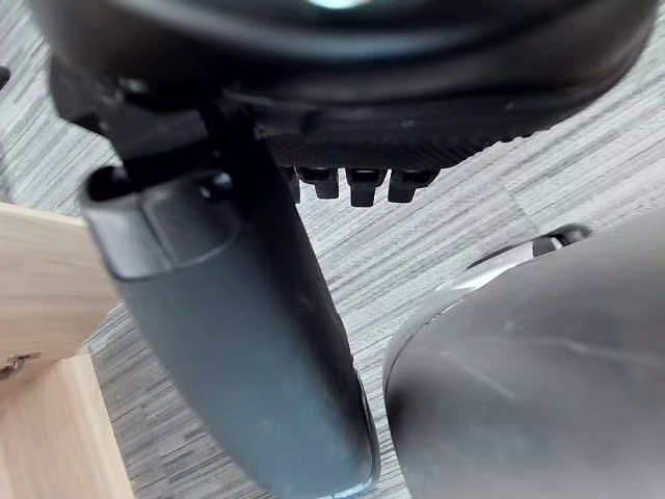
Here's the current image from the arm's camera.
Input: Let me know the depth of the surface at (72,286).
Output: That's 0.635 meters.
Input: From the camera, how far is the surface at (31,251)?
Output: That's 0.519 meters.
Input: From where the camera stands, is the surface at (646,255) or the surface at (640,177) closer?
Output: I'd say the surface at (646,255).
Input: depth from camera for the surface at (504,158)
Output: About 0.564 meters.
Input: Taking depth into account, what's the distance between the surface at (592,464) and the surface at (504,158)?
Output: Around 0.587 meters, point to point.
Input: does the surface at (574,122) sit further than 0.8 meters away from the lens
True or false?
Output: False
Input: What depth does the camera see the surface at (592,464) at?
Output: That's 0.073 meters.
